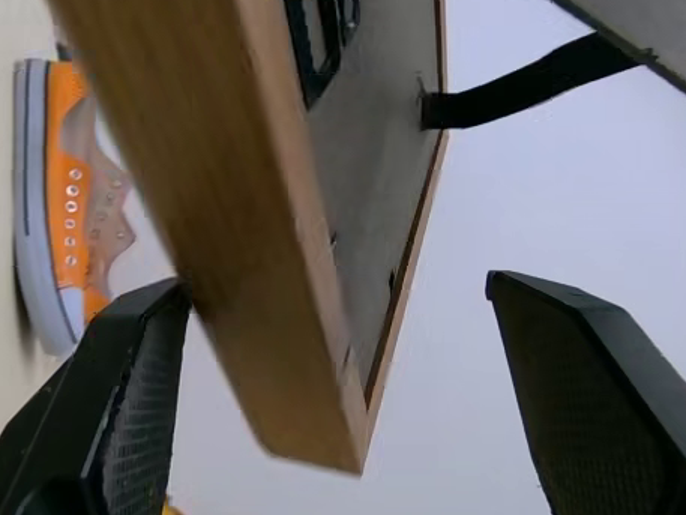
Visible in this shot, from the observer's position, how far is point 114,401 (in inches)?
2.52

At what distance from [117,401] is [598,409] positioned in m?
0.056

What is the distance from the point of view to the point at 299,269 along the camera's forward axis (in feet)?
0.291

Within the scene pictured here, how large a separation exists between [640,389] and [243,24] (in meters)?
0.060

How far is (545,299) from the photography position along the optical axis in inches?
3.52

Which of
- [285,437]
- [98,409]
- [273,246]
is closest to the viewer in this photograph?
[98,409]

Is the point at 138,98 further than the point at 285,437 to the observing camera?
No

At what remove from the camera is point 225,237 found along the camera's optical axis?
0.086 metres

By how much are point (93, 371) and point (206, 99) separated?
3.6 cm

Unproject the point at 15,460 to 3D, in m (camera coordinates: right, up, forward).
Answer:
(-0.033, -0.021, 0.058)

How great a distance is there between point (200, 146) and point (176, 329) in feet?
0.101

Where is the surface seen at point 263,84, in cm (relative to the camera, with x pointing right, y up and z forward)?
(-1.0, 2.1, 7.1)

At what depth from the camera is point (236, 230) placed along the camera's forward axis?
8.5 cm

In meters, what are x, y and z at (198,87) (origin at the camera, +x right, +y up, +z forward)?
(-0.018, 0.021, 0.072)

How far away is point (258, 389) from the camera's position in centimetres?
11.3

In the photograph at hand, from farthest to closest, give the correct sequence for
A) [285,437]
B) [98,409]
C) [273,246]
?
[285,437], [273,246], [98,409]

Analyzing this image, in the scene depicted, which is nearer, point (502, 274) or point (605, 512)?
point (605, 512)

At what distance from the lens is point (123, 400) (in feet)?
0.212

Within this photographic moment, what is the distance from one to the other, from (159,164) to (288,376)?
48 millimetres

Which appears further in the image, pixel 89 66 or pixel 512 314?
pixel 512 314

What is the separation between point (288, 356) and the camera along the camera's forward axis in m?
0.104

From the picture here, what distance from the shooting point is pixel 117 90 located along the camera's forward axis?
7.3 centimetres
